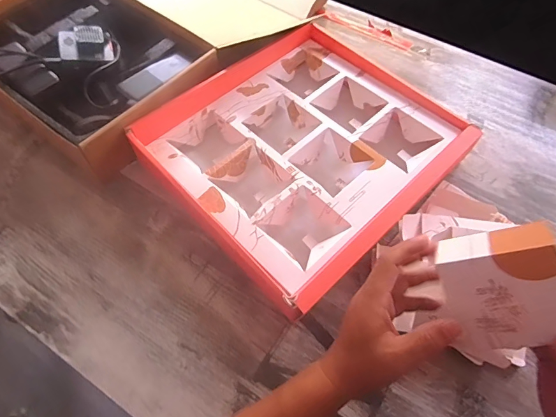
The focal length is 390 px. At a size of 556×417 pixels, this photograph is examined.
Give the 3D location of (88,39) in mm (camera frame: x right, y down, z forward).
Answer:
(-301, -267, 612)

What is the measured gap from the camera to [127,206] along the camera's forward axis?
1.822 feet

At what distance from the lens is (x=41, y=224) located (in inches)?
21.31

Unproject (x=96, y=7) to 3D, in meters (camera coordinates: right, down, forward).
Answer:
(-0.316, -0.349, 0.673)

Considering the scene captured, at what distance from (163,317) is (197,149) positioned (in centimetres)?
25.7

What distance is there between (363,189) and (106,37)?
1.586 feet

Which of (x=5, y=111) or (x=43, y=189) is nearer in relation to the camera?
(x=43, y=189)

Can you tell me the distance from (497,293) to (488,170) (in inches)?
13.55

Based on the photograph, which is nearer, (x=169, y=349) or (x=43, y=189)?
(x=169, y=349)

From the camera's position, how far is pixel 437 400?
442mm

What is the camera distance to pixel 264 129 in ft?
2.005

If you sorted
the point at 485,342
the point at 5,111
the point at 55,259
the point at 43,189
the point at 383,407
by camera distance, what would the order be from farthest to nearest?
the point at 5,111 > the point at 43,189 > the point at 55,259 > the point at 383,407 > the point at 485,342

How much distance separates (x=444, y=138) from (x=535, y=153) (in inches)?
6.99

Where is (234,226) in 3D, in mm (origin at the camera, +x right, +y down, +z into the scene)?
(-55, 23, 498)

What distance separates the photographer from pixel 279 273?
47.1 cm

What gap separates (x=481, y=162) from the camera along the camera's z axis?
24.13 inches

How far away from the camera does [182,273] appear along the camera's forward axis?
50.5 centimetres

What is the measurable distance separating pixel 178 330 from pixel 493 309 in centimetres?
33.7

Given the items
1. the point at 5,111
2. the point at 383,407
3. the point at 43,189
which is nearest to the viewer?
the point at 383,407

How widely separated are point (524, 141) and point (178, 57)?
1.868 feet

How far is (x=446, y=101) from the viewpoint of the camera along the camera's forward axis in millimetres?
675

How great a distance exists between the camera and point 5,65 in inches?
23.75
